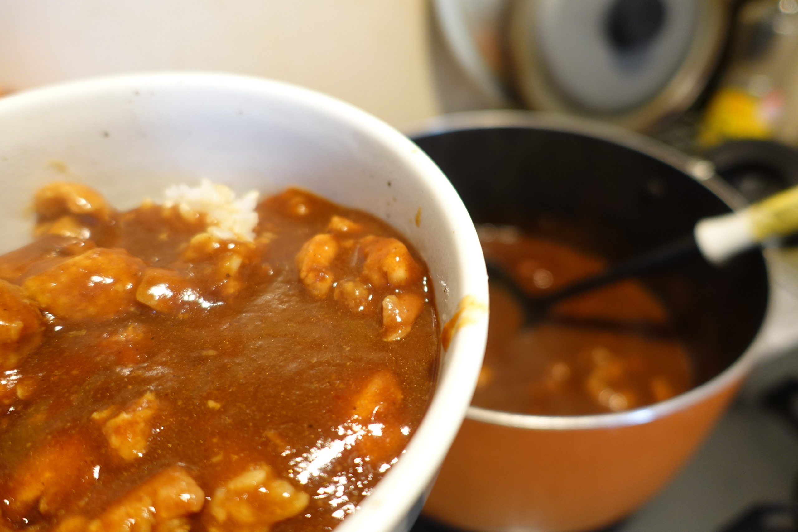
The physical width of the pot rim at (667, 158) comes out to 182 mm.
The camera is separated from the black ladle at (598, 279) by 387 mm.
